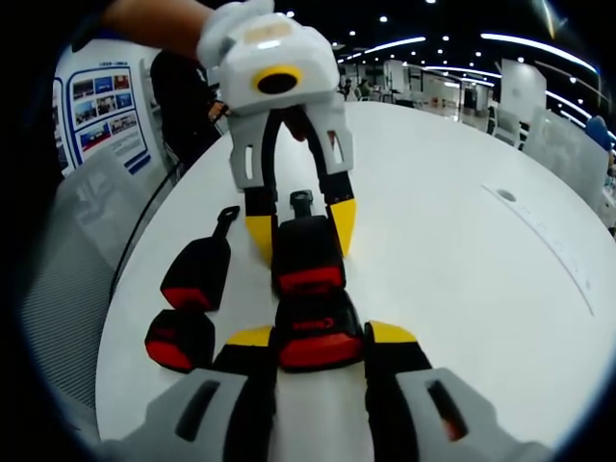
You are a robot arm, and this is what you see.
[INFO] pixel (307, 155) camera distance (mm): 381
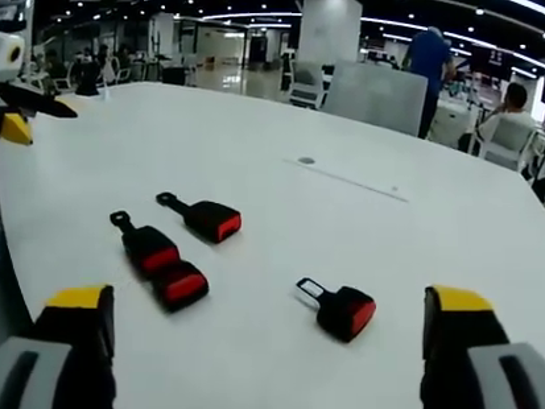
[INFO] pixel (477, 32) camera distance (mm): 3880
